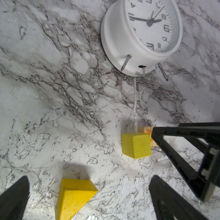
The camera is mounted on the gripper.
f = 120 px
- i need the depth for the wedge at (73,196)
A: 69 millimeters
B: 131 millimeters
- B: 131 millimeters
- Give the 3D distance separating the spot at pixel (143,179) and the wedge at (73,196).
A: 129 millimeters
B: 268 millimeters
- A: 129 millimeters
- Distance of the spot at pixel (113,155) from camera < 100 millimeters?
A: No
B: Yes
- A: No
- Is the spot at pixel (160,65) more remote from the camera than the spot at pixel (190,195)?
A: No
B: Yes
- A: No
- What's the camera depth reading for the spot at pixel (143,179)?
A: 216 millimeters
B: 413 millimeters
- A: 216 millimeters
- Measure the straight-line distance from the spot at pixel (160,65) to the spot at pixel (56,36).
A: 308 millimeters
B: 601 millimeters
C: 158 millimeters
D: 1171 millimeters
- C: 158 millimeters
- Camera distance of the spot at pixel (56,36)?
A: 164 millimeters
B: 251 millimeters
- A: 164 millimeters
